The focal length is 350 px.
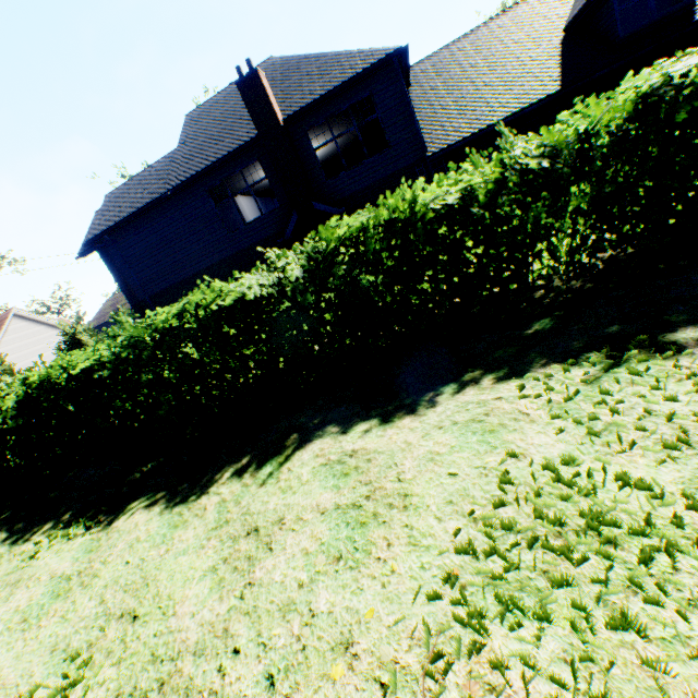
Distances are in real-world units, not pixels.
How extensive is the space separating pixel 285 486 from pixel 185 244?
15411mm

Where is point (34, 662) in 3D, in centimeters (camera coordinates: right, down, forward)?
(-297, 296, 329)

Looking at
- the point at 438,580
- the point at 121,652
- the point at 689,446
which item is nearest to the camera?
the point at 438,580

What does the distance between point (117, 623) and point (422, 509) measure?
3182 mm

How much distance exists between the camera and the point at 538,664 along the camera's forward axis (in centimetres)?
162

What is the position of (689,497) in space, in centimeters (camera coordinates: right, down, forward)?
(201, 88, 205)

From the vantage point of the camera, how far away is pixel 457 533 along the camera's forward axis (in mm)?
2289

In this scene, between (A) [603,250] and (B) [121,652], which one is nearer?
(B) [121,652]

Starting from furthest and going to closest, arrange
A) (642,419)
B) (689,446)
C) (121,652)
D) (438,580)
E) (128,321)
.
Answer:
(128,321), (121,652), (642,419), (689,446), (438,580)

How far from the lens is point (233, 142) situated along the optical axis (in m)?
14.4

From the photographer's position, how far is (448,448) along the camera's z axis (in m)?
3.19

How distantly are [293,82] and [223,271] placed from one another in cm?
846

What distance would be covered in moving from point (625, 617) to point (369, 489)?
6.13 feet

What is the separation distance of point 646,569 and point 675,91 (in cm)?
491

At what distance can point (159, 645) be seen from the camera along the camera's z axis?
287 cm

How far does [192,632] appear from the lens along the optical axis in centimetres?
279

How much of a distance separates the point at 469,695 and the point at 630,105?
5.81 m

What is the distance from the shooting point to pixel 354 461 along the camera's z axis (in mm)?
3611

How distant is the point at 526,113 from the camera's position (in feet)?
39.0

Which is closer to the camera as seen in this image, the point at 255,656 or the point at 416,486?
the point at 255,656

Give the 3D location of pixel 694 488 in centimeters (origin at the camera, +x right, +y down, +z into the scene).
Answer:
(216, 87, 218)

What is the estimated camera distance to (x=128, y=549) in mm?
4391

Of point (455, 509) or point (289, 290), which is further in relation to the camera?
point (289, 290)
